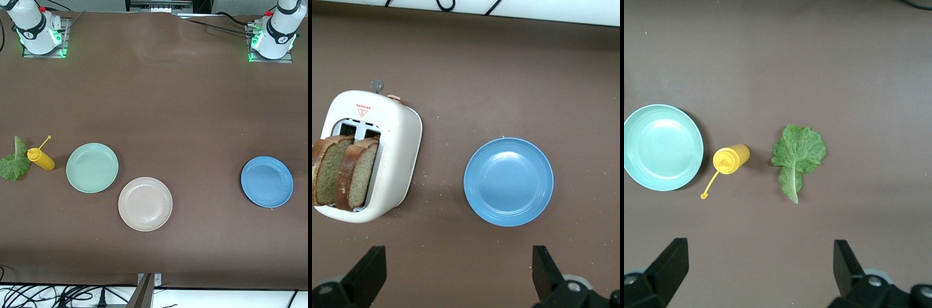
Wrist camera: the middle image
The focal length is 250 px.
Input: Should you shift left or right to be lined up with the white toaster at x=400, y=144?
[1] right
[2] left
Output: 2
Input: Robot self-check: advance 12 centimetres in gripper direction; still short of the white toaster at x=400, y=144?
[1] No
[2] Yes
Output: 2
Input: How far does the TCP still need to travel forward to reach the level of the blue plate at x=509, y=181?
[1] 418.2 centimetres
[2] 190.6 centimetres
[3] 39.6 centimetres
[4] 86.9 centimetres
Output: 3
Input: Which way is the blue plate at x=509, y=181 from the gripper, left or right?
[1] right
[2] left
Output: 1
